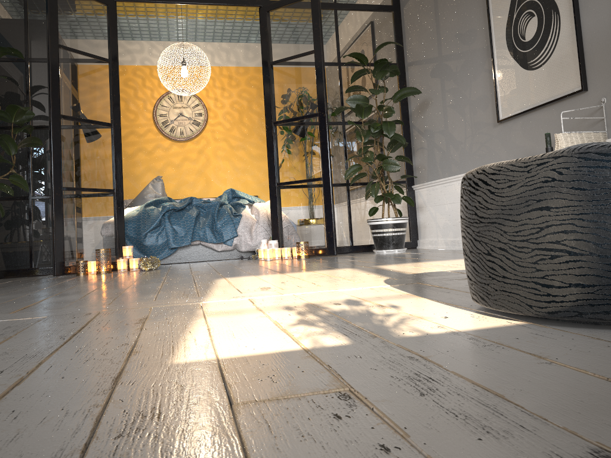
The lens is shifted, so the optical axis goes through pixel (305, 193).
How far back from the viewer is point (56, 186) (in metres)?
3.94

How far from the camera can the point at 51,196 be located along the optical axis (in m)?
3.91

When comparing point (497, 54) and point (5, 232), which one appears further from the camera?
point (5, 232)

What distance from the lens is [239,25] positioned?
6926mm

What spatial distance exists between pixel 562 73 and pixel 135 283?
2.65 m

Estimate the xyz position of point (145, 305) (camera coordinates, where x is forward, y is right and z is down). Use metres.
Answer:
(1.79, -0.54, 0.38)

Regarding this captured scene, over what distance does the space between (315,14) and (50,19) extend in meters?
2.11

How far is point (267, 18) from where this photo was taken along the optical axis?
191 inches

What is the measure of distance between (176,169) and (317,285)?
17.8 ft

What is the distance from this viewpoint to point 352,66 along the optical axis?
16.5 feet

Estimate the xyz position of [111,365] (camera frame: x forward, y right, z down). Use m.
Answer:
(0.94, -0.34, 0.31)

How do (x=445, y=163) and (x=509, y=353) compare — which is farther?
(x=445, y=163)

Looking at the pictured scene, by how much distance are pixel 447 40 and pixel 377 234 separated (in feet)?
5.55

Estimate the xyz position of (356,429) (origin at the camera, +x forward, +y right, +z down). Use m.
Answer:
(0.56, 0.05, 0.25)

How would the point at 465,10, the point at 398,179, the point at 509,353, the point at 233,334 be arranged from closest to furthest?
1. the point at 509,353
2. the point at 233,334
3. the point at 465,10
4. the point at 398,179

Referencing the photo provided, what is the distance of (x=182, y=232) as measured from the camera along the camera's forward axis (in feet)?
16.1

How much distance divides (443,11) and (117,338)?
3.99m

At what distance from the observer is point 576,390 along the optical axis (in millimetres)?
643

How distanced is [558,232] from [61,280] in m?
3.27

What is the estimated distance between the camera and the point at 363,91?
5035mm

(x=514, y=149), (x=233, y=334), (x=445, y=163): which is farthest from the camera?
(x=445, y=163)

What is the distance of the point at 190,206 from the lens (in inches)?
207

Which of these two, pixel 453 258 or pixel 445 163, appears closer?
pixel 453 258
